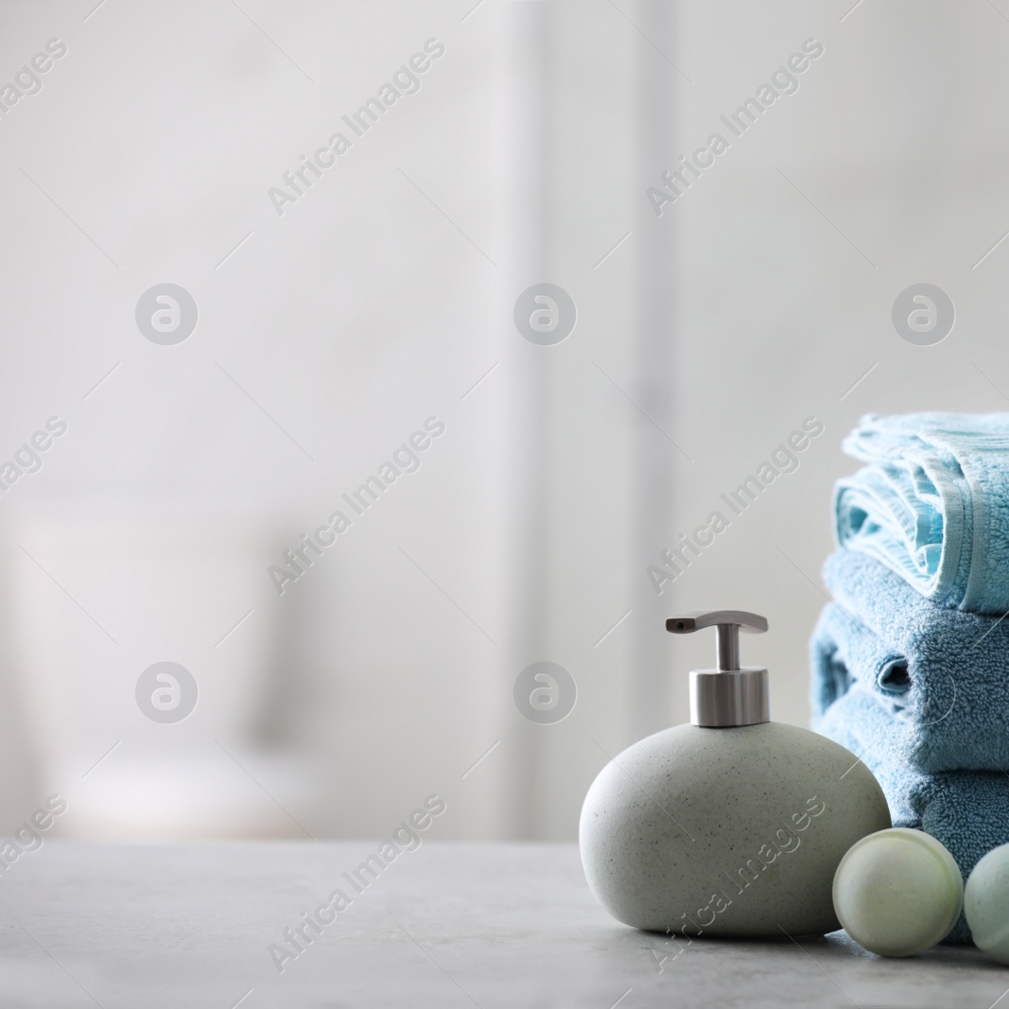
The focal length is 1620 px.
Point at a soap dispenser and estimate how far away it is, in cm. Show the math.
Position in the image: (726, 809)
Edge pixels: (666, 930), (765, 619)
Size in pixels = sqrt((765 - 666)**2 + (930 - 619)**2) = 326 px
Physical size ~ 13.2 cm
Depth = focal length * physical size / size in pixels = 1620 * 13.2 / 326 = 65.6 cm
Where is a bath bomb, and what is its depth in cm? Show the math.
Position in the image: (897, 892)
Edge pixels: (835, 903), (961, 880)
Size in pixels = sqrt((961 - 835)**2 + (903 - 880)**2) = 128 px
Physical size ~ 4.9 cm
Depth = focal length * physical size / size in pixels = 1620 * 4.9 / 128 = 62.0 cm
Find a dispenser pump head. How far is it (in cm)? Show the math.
Position in the image: (729, 675)
Edge pixels: (712, 610), (735, 726)
Size in pixels = sqrt((735 - 712)**2 + (726 - 610)**2) = 118 px
Physical size ~ 5.0 cm
Depth = focal length * physical size / size in pixels = 1620 * 5.0 / 118 = 68.6 cm
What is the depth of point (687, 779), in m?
0.65
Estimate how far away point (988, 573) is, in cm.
64.5
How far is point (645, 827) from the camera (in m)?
0.65
